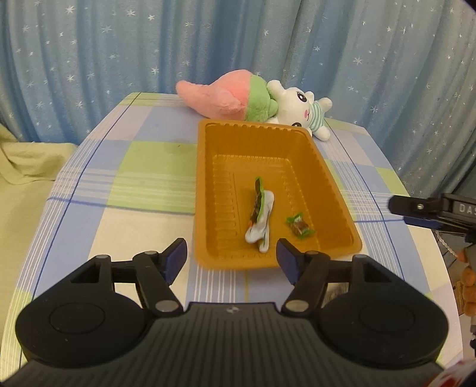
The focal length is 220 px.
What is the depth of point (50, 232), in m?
0.26
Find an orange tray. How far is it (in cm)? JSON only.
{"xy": [333, 190], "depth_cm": 31.7}
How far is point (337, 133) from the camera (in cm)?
59.0
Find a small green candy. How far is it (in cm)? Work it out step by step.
Location: (300, 229)
Edges: (292, 216), (307, 237)
Size in the image = √((307 - 292)² + (237 - 216)²) = 26 px
Real size ≈ 4.0 cm
Distance = focal length · real size / size in the image = 220 · 4.0 / 26 = 33.8 cm
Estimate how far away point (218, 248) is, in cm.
29.8
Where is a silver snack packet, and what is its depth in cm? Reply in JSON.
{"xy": [259, 220], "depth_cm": 30.9}
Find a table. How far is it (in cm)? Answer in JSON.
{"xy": [142, 166], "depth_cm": 38.8}
